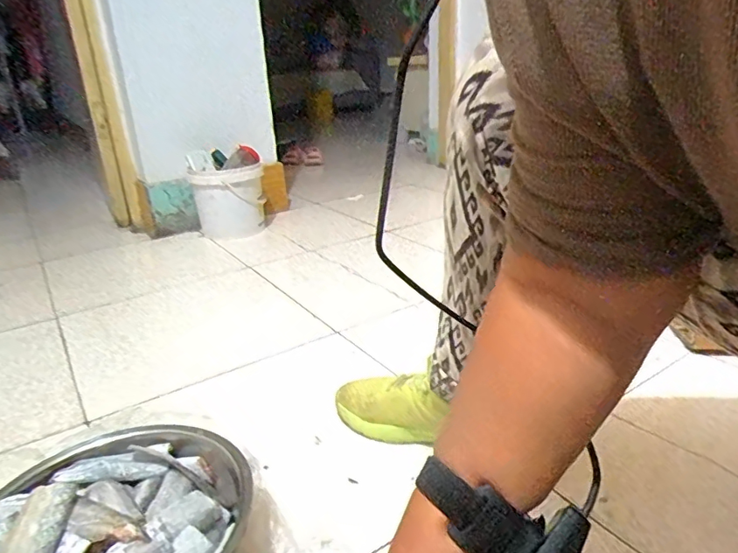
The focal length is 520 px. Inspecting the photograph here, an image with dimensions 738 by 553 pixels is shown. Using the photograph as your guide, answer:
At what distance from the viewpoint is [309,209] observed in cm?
166.7

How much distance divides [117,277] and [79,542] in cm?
89.8

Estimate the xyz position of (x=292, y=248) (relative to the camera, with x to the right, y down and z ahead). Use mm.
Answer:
(-196, -71, 1342)

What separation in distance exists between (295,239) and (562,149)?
4.177 ft

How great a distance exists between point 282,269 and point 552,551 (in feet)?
3.29

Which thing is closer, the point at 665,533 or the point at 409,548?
the point at 409,548

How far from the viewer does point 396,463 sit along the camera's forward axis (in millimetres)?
612

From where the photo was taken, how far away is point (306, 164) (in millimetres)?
2395

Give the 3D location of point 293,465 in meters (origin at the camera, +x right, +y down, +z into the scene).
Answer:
(-0.090, 0.225, 0.626)

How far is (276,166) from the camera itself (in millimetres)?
1685

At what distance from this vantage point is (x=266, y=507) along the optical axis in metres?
0.52

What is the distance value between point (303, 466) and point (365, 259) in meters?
0.73

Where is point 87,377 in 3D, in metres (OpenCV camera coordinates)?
(-0.442, 0.158, 0.819)

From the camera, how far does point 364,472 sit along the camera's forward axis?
60.4 centimetres

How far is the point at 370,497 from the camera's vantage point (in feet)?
1.86

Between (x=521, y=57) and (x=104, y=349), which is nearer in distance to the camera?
(x=521, y=57)

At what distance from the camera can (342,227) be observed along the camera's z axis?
5.368ft

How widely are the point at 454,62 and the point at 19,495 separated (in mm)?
2039

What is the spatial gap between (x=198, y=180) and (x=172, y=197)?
0.21 m

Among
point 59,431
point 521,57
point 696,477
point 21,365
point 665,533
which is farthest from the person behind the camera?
point 21,365

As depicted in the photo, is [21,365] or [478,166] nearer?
[478,166]

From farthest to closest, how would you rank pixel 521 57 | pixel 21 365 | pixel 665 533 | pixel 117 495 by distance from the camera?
pixel 21 365
pixel 665 533
pixel 117 495
pixel 521 57

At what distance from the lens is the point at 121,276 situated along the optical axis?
122.8 cm
